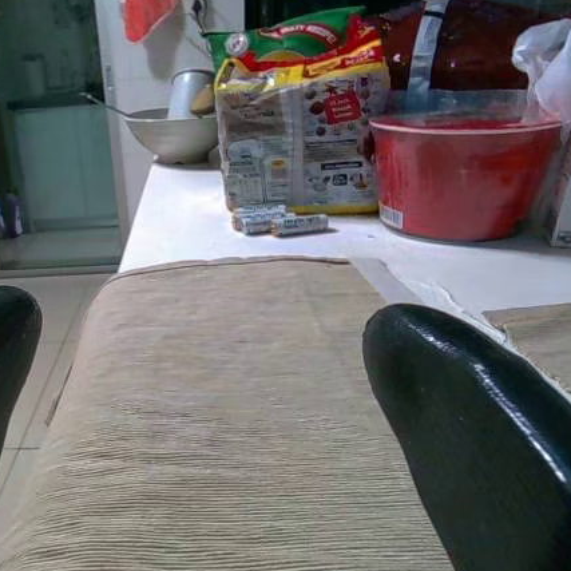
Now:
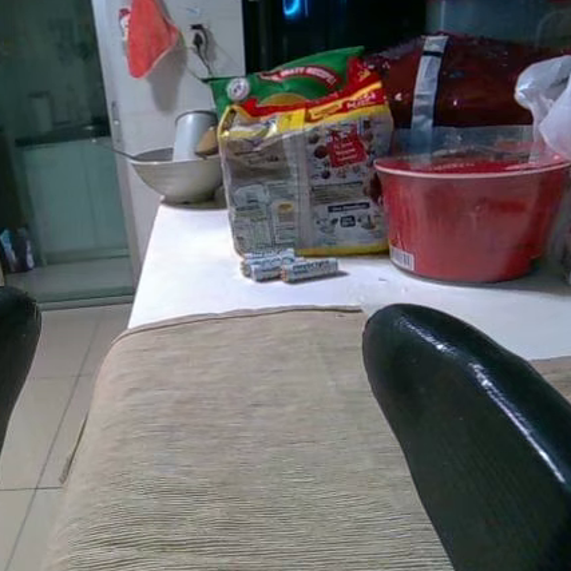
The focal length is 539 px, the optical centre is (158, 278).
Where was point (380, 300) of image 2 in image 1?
[368, 255]
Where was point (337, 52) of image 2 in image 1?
[339, 11]
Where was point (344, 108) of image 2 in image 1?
[342, 65]
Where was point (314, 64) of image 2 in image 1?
[315, 22]
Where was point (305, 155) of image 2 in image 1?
[301, 111]
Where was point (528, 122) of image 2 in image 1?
[523, 86]
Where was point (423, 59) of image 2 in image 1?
[423, 19]
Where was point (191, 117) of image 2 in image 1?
[188, 75]
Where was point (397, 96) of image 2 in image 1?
[396, 57]
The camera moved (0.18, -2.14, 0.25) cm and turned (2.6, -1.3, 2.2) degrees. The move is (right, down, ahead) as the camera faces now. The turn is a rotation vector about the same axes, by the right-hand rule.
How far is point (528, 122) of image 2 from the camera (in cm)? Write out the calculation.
In image 1: (523, 86)
Lens distortion: small
Corrected for the turn = (523, 86) rotated by (-2.6, 1.3, -2.2) degrees = (528, 96)
Shift in y = 96 − 122 = -26 px
Pixels from centre = 96 − 278 = -182 px
Depth = (focal length × move down − pixels from centre × move ahead) / shift = (539 × (-2.14) − (-182) × 0.25) / (-26) = (-1153.46 − (-45.5)) / (-26) = -1107.96 / (-26) = 42.6 cm
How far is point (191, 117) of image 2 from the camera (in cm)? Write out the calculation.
In image 1: (188, 75)
Lens distortion: small
Corrected for the turn = (188, 75) rotated by (-2.6, 1.3, -2.2) degrees = (192, 101)
Shift in y = 101 − 117 = -16 px
Pixels from centre = 101 − 278 = -177 px
Depth = (focal length × move down − pixels from centre × move ahead) / shift = (539 × (-2.14) − (-177) × 0.25) / (-16) = (-1153.46 − (-44.25)) / (-16) = -1109.21 / (-16) = 69.3 cm
